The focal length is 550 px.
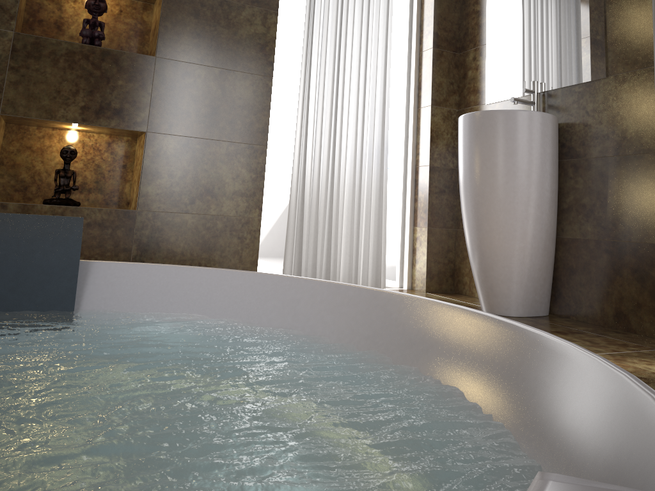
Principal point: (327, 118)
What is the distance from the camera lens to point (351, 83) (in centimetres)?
304

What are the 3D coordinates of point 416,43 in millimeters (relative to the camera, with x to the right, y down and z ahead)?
(555, -472, 3463)

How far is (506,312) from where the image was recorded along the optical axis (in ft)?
7.93

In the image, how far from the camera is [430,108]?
3.27 m

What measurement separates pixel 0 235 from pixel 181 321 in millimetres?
588

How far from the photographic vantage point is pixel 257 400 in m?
0.88

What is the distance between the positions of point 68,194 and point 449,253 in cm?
204

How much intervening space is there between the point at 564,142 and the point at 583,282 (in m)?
0.64

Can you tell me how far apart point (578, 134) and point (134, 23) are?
225 cm

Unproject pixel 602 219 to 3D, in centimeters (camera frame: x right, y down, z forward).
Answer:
(119, 44, 239)

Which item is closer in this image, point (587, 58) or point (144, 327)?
point (144, 327)

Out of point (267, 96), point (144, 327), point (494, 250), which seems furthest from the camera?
point (267, 96)

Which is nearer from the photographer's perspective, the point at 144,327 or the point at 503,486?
the point at 503,486

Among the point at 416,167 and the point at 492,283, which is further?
the point at 416,167

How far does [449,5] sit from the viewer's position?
136 inches

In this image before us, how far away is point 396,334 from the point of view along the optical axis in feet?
4.04

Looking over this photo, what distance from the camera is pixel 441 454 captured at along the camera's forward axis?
734 mm

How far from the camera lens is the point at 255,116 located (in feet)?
9.12

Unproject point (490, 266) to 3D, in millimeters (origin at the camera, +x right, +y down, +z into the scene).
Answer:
(720, 654, 2434)

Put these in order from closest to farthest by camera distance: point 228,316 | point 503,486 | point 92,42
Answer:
point 503,486 → point 228,316 → point 92,42

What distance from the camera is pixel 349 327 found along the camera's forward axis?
1.33m

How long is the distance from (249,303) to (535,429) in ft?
2.97

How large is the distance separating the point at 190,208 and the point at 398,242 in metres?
1.32
